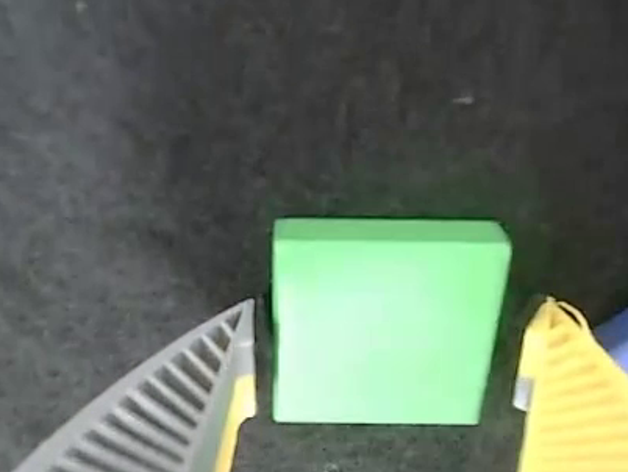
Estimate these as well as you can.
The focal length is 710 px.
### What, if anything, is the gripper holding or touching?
Nothing; its fingers are open.

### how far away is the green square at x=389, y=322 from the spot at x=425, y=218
0.7 in

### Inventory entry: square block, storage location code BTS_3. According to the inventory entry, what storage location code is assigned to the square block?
The storage location code assigned to the square block is BTS_3.

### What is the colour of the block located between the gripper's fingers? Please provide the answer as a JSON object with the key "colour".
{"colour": "green"}

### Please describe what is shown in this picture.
A square block lies on a dark surface between the two ribbed fingers of a gripper, with part of a blue object visible at the right edge.

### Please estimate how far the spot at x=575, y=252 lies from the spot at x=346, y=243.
1.6 in

